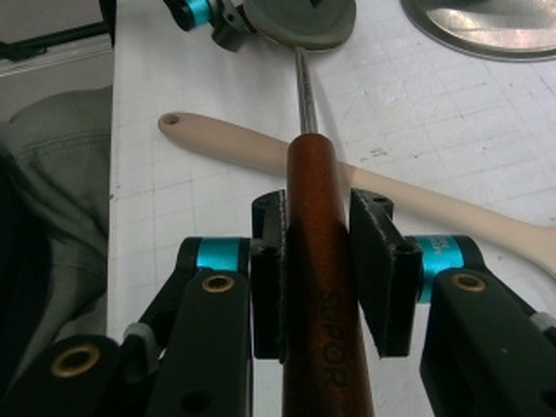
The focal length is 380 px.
- Please compute the straight-line distance between the surface at [125, 231] and the surface at [96, 124].
- approx. 17.0 cm
- Depth difference? the surface at [409, 393] vs. the surface at [400, 301].
- approx. 8.5 cm
- Work out how far the surface at [96, 124] is from the camera's viewpoint.
- approx. 34.0 cm
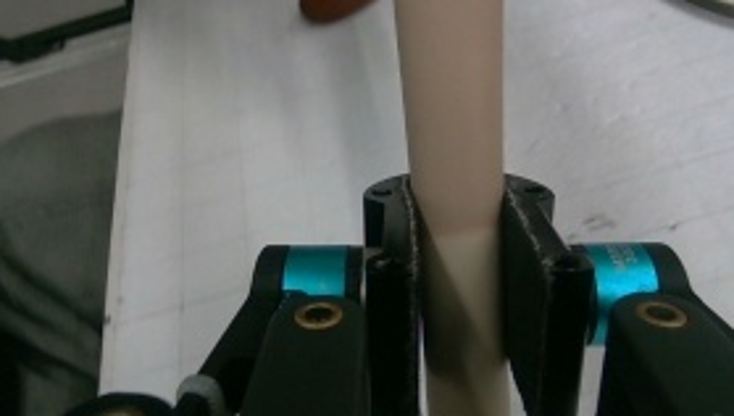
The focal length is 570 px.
- Please compute the straight-line distance between the surface at [43, 6] and the surface at [690, 209].
- approx. 175.8 cm
- Depth difference? the surface at [359, 40] vs. the surface at [356, 346].
- approx. 17.8 cm
- Work out how far the surface at [203, 317] is from the camera's viewpoint.
- approx. 18.6 cm
